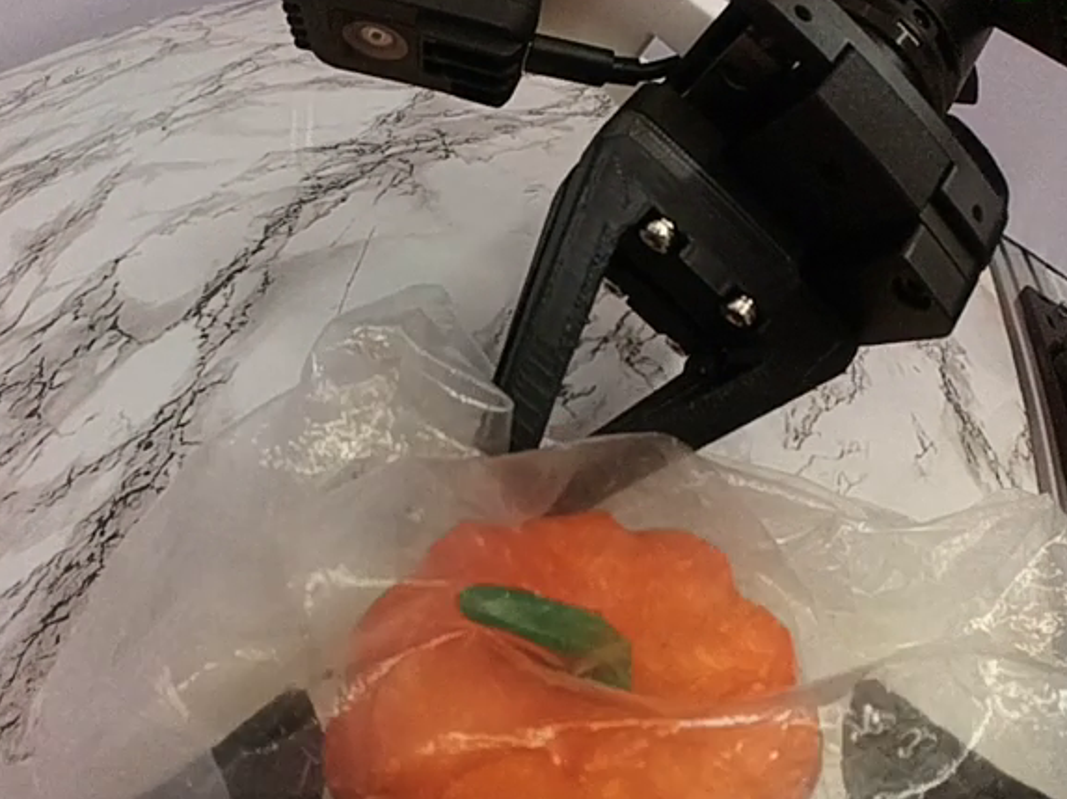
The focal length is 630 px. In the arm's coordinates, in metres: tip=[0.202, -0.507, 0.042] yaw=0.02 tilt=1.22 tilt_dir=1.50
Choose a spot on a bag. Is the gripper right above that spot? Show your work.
Bag: pixel (222, 686)
Where the gripper would land: (545, 766)
Gap right in the image ≈ -0.069 m
Gap up in the image ≈ 0.006 m
Image right, in the arm's axes = (cos(yaw), sin(yaw)) = (cos(0.02), sin(0.02)) = (1.000, 0.020)
Image up, in the arm's axes = (-sin(yaw), cos(yaw)) = (-0.020, 1.000)
Move = gap right × image right + gap up × image up = -0.069 × (1.000, 0.020) + 0.006 × (-0.020, 1.000) = (-0.069, 0.005) m
Goal = tip + move = (0.202, -0.507) + (-0.069, 0.005) = (0.133, -0.502) m
Distance to move = √((-0.069)² + 0.005²) = 0.069 m
Lined up (within 0.02 m)? 0.069 ≥ 0.02, so no
